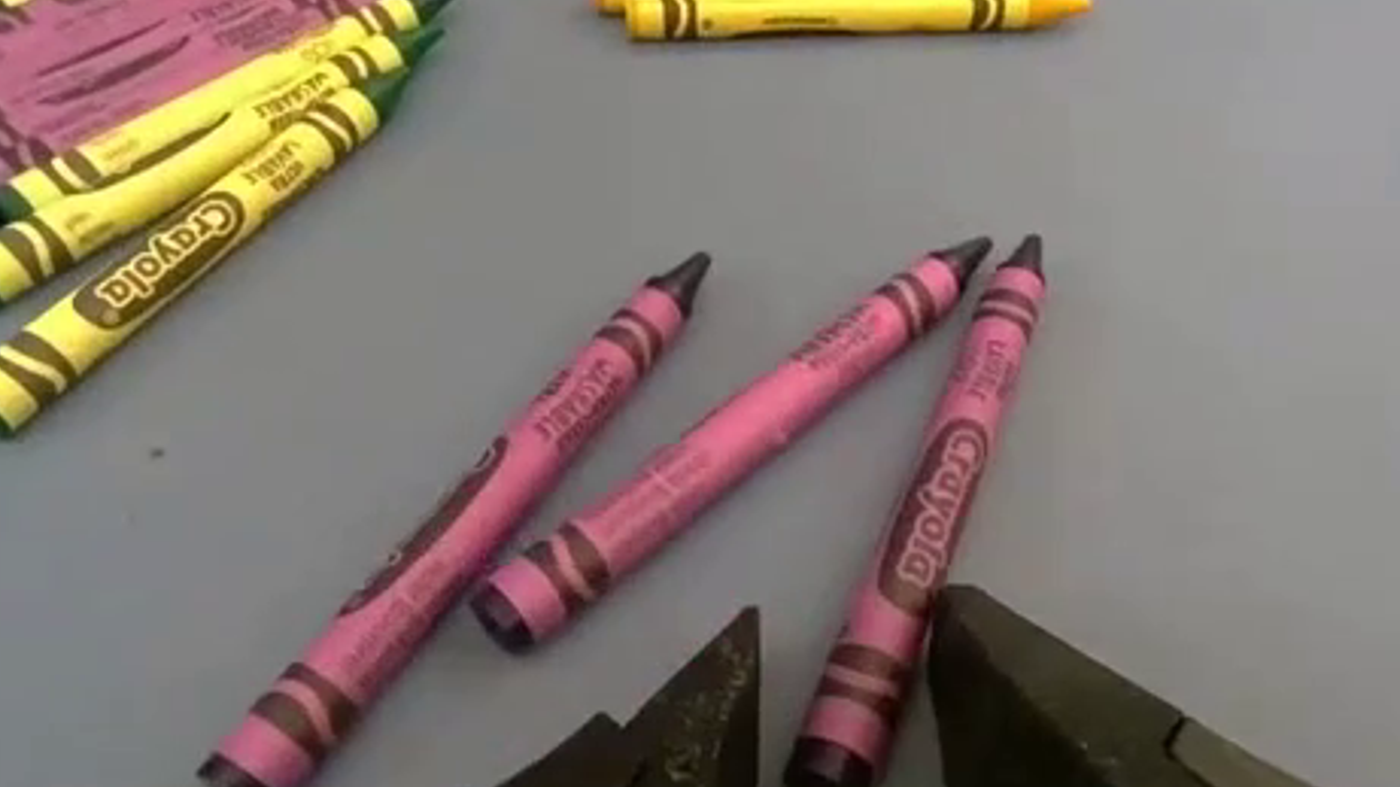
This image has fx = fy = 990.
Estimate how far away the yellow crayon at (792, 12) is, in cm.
19.7
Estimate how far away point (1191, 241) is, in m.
0.159
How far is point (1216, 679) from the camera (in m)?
0.111
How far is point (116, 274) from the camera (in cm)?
13.6
